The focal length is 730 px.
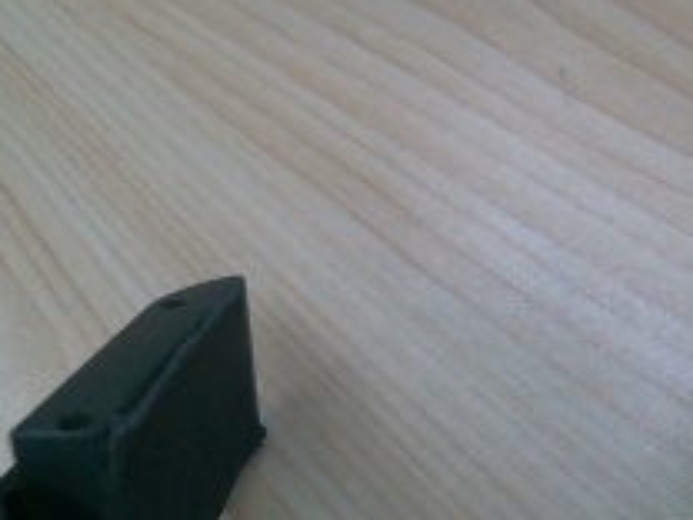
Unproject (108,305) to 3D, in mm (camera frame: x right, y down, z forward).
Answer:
(-37, 7, 123)

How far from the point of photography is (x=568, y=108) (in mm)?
129

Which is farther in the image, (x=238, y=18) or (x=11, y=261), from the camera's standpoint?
(x=238, y=18)

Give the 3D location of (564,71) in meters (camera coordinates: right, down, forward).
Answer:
(0.042, -0.036, 0.133)

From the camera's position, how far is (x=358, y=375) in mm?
110

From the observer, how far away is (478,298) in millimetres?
113

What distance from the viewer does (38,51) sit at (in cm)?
15.3

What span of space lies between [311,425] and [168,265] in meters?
0.037

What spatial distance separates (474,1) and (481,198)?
48 millimetres

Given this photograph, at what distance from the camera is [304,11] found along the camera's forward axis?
150mm

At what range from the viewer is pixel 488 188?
123mm

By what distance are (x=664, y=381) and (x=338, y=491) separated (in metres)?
0.050

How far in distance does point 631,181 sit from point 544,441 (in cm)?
4.9

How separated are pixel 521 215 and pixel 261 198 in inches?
1.76

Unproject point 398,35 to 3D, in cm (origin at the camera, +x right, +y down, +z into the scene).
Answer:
(1.1, -4.4, 14.3)

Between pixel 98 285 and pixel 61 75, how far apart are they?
0.160 feet

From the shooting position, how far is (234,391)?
8.5cm

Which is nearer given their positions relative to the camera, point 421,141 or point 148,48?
point 421,141

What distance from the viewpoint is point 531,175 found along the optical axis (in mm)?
123

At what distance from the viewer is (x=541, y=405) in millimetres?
103
